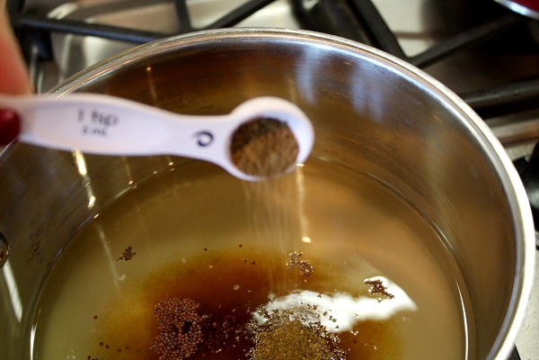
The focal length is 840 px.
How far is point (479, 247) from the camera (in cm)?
35.6
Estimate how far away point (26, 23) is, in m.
0.401
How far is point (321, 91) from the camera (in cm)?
39.5
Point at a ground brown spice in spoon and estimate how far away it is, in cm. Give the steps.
Location: (264, 148)
Edge pixels: (231, 147), (298, 148)
Span in pixels = sqrt((298 - 231)^2 + (148 - 147)^2) = 67 px
True span ≈ 2.5 cm
Distance from the camera = focal length * true span / span in pixels = 840 * 2.5 / 67 = 31.3 cm
